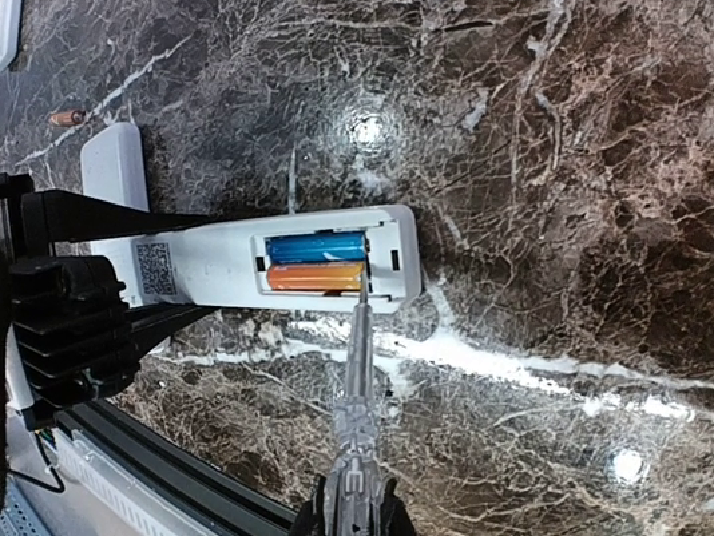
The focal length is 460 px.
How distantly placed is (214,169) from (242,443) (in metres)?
0.143

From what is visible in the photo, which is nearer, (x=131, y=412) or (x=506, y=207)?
(x=506, y=207)

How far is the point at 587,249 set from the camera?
0.134 m

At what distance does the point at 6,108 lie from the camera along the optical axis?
35.8cm

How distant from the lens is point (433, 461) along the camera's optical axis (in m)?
0.172

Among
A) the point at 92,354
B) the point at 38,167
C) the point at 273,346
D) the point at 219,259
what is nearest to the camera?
the point at 92,354

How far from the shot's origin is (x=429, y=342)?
6.56 inches

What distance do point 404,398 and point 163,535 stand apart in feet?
0.850

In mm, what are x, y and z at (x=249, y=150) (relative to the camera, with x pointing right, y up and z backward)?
(-48, 53, -197)

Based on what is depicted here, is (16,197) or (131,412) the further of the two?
(131,412)

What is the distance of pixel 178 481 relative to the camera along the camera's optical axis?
0.268 meters

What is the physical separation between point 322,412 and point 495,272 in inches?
3.92

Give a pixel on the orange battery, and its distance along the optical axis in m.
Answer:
[314,278], 0.163 m

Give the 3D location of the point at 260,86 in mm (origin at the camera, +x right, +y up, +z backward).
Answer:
(-43, 81, -189)

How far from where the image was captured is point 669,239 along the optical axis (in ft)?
0.395

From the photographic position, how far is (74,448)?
0.353 meters

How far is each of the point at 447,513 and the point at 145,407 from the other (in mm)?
208

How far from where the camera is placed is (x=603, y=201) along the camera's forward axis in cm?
13.0
